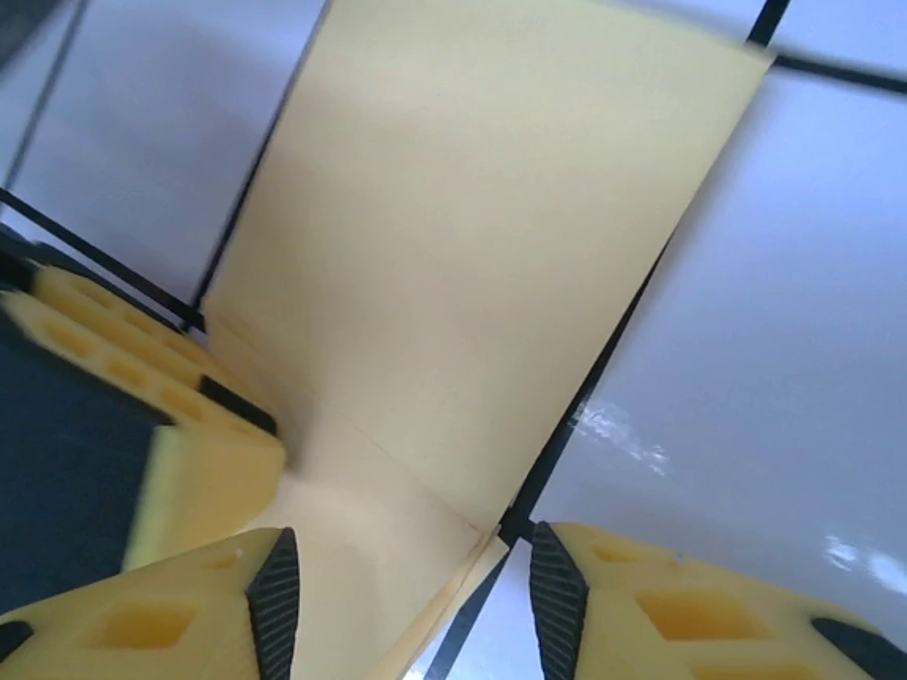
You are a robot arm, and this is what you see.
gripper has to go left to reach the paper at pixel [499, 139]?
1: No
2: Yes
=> 1
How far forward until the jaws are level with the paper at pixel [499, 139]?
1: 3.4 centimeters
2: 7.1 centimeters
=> 2
